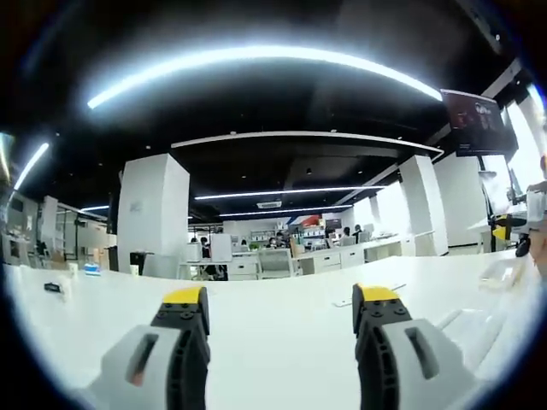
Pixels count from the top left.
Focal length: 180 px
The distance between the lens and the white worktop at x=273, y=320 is 0.42m.
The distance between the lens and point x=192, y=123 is 2.37m.
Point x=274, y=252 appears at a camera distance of 2.18m.
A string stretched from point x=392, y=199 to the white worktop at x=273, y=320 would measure 5.75m.
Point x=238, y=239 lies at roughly 5.04m from the camera.
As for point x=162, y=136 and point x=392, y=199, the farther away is point x=392, y=199.
